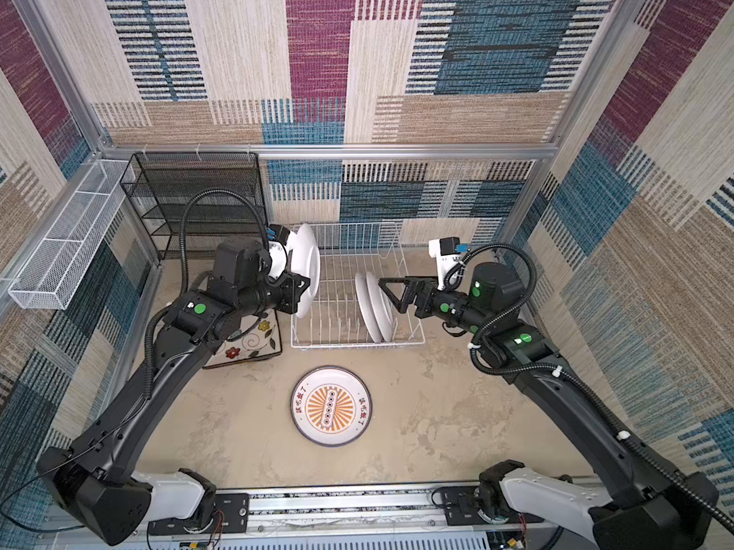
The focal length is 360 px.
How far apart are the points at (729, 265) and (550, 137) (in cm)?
52.0
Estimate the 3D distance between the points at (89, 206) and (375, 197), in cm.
77.7
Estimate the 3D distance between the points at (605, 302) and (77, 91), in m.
1.303
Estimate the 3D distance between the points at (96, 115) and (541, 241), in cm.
123.9
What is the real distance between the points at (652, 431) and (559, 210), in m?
0.553
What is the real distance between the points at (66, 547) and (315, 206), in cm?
100.8
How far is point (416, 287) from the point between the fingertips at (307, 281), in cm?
20.8
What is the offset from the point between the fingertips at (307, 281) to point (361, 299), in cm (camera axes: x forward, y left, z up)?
17.5, -12.8, -4.2
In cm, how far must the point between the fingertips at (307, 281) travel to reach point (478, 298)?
30.8
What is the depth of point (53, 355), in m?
0.784
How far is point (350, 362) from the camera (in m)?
0.968
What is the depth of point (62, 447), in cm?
81.0
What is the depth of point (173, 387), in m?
0.454
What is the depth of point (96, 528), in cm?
38.5
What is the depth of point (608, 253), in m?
0.807
